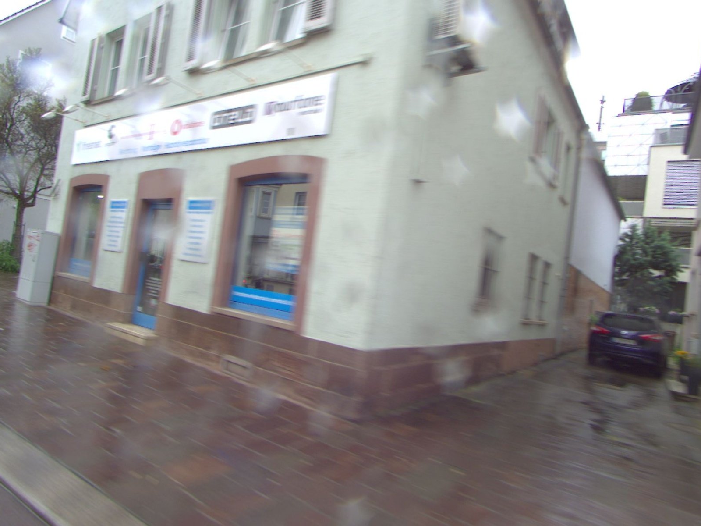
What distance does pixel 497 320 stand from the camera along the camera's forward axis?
7481 mm

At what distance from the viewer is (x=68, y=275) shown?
8835 mm

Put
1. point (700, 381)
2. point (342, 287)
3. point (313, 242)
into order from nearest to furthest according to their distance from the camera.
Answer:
1. point (342, 287)
2. point (313, 242)
3. point (700, 381)

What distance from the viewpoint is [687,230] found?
22.8m

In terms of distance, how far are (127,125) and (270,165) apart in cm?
405

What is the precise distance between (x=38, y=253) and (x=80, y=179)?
1673 millimetres

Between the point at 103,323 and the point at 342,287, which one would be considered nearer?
the point at 342,287

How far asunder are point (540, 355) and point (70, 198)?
10.9m

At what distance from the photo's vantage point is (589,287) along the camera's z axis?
15088 mm

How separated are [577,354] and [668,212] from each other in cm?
1278

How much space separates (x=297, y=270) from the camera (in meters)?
5.69

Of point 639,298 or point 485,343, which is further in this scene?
point 639,298

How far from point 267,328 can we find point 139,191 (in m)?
3.90

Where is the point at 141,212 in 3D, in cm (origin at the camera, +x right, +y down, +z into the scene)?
(-352, -81, 749)

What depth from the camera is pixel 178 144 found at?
271 inches

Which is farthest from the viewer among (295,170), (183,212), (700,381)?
(700,381)

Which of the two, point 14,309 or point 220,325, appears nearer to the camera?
point 220,325

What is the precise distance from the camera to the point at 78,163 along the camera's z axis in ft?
30.1

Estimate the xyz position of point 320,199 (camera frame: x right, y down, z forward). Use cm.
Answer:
(-33, -70, 498)

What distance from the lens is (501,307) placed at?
7.67 meters

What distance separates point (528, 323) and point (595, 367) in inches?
138

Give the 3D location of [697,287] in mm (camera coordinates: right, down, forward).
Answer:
(9213, 629, 11036)

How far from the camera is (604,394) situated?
7627 mm
